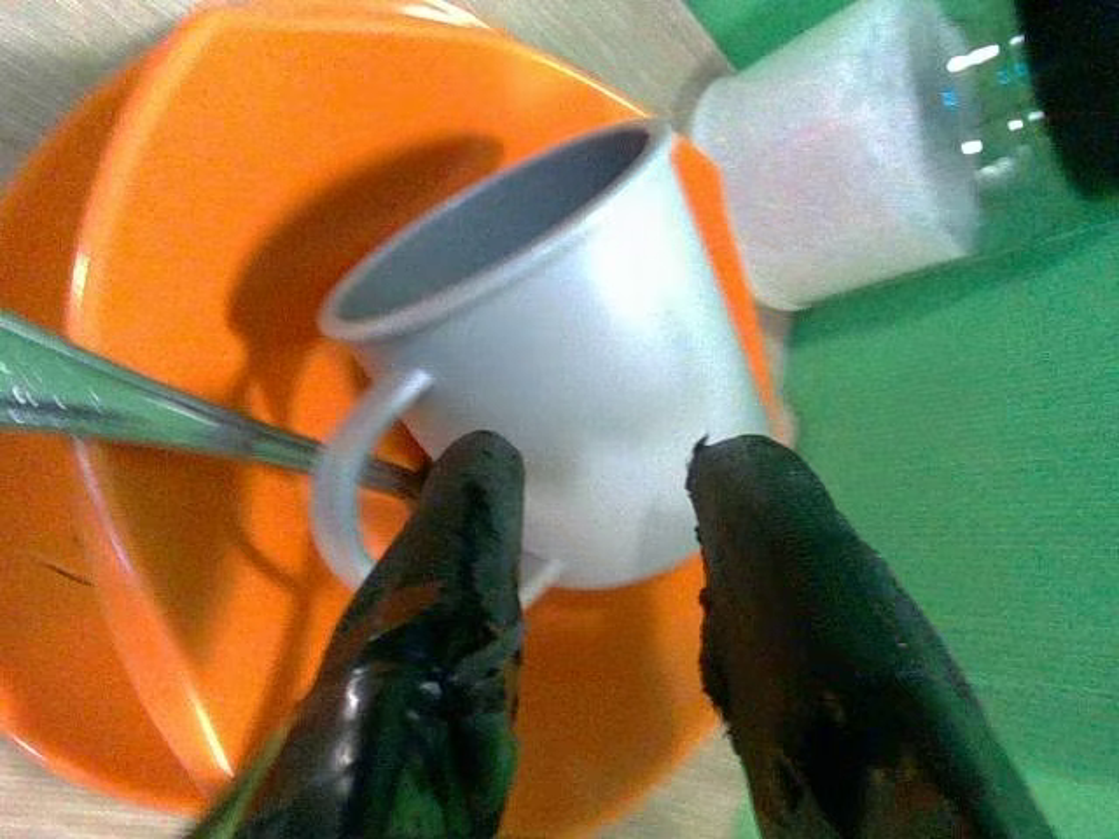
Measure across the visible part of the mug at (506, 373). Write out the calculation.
Physical size ≈ 9.4 cm
Endpoints: (447, 201), (579, 586)
Apparent size = √((579 − 447)² + (586 − 201)²) = 407 px
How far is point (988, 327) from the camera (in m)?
0.279
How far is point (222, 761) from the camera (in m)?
0.104
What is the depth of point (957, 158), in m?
0.237
